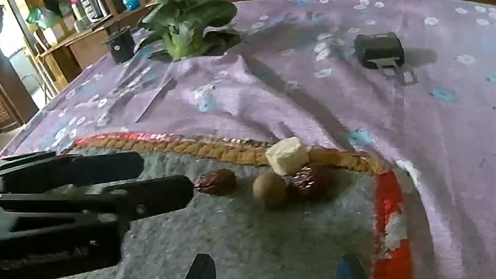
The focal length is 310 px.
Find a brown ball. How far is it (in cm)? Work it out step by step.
Position in the image: (269, 189)
Opposite edges: (257, 177), (283, 200)
Size in pixels = √((283 - 257)² + (200 - 177)²) = 35 px
Actual size ≈ 2.2 cm
Distance from the camera = focal length × actual size / size in pixels = 310 × 2.2 / 35 = 19.5 cm
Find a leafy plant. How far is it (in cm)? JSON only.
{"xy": [181, 17], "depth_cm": 38.0}
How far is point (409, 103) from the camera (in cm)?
24.8
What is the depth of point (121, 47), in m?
0.536
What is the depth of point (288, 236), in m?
0.184
